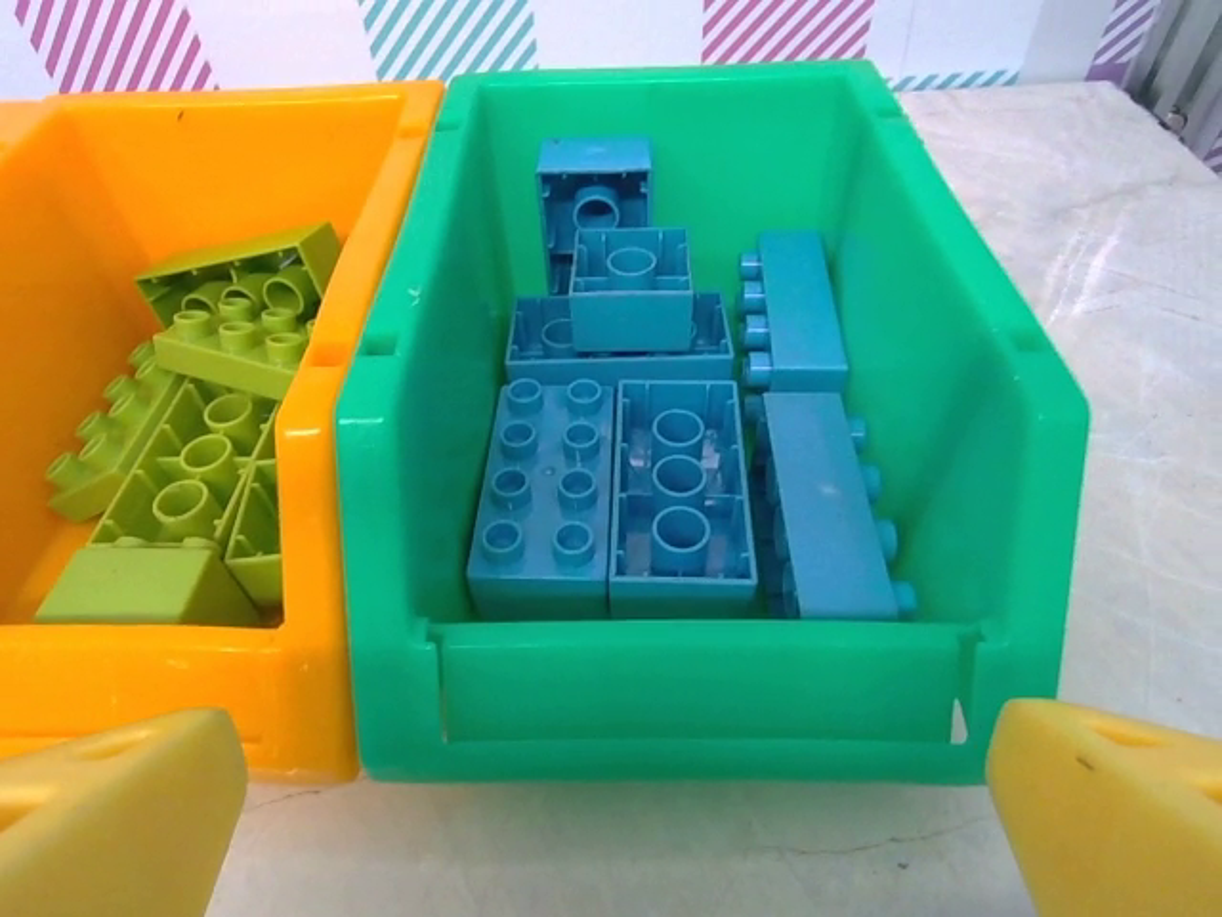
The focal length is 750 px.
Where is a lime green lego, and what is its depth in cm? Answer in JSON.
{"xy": [86, 478], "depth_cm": 19.8}
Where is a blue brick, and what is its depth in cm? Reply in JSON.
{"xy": [537, 568], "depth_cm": 16.5}
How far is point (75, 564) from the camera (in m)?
0.16
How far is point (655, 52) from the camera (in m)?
0.40
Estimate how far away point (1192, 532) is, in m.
0.19
